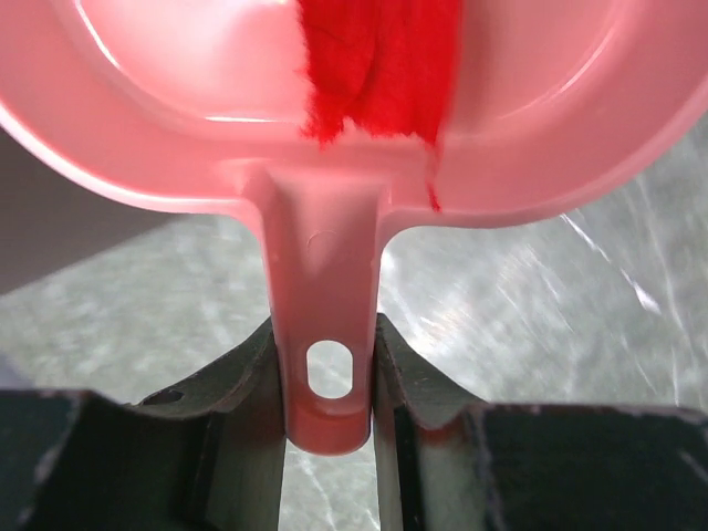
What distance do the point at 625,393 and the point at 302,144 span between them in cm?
32.8

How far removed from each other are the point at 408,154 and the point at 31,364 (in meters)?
0.531

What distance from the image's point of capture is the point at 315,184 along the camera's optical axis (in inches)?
3.75

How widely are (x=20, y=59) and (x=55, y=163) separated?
23 millimetres

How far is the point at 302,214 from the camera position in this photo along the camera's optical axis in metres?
0.098

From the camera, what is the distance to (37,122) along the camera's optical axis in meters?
0.087

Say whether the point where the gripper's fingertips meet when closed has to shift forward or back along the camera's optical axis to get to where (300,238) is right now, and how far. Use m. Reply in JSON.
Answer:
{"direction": "back", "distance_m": 0.049}

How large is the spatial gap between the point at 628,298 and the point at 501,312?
0.085 metres

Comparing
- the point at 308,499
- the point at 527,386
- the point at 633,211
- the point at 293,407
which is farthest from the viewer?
the point at 308,499

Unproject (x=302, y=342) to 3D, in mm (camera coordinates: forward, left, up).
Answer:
(115, 13, -20)

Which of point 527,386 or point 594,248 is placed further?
point 527,386

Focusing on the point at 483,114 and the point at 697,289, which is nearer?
the point at 483,114

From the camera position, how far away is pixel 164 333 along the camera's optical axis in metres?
0.410

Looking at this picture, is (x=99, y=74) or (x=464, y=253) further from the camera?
(x=464, y=253)

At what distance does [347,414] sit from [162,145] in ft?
0.283

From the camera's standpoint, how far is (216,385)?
3.25 inches

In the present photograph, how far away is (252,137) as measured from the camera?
0.354 ft

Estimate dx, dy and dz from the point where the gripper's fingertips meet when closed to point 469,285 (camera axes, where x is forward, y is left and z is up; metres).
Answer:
(0.175, -0.093, 0.004)

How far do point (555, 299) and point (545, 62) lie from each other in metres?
0.244

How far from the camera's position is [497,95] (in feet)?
0.348

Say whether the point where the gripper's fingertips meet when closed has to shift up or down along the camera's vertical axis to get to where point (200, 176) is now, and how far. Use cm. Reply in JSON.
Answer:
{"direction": "up", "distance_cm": 3.9}

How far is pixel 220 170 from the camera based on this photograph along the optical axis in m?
0.100

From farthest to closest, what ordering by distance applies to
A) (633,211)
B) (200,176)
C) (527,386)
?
(527,386)
(633,211)
(200,176)

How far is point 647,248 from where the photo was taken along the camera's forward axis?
0.940 ft

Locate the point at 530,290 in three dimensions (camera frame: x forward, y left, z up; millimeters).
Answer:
(314, -129, -16)

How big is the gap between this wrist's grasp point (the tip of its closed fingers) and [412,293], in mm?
195

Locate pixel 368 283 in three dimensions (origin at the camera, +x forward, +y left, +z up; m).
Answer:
(0.105, -0.004, -0.004)
